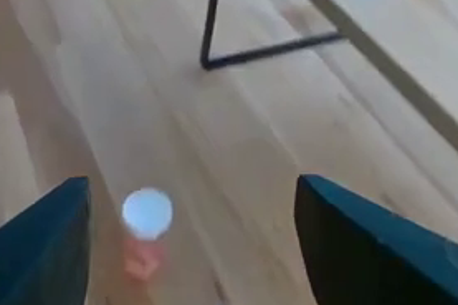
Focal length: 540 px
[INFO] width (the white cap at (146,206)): 25 mm.
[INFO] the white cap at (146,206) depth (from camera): 287 mm.
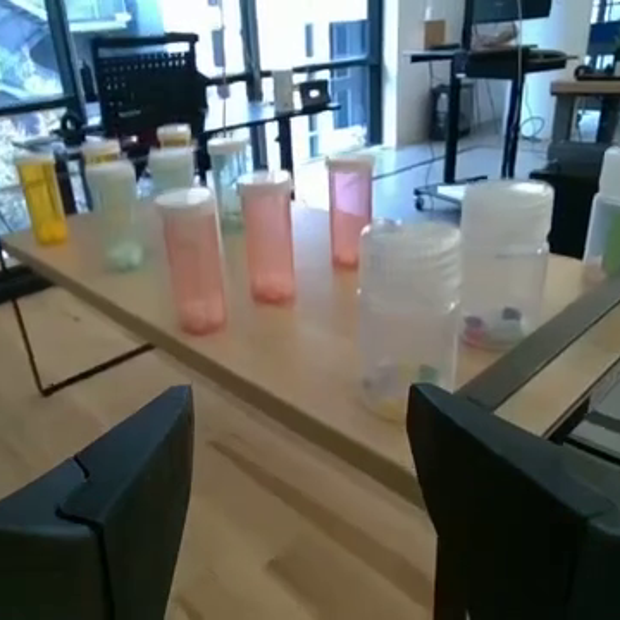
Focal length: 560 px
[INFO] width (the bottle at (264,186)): 22 mm.
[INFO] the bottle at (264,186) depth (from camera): 252 mm.
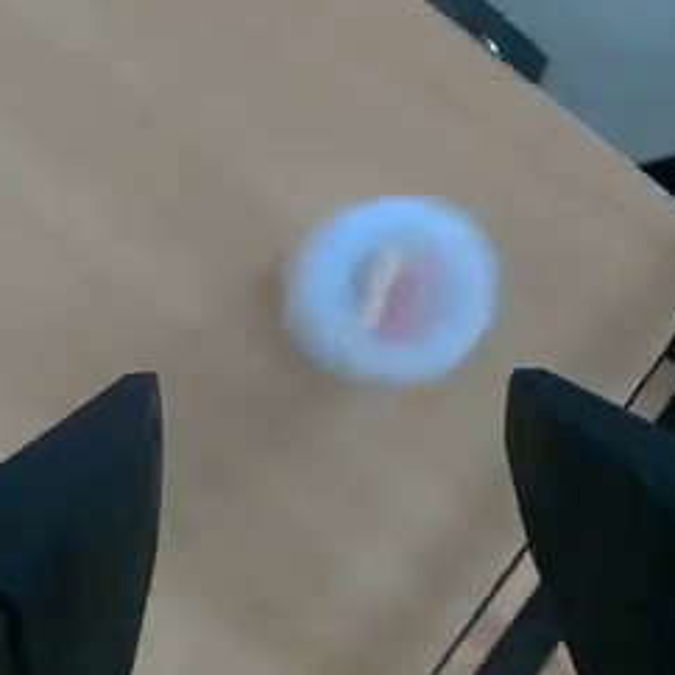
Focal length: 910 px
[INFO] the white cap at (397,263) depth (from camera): 216 mm.
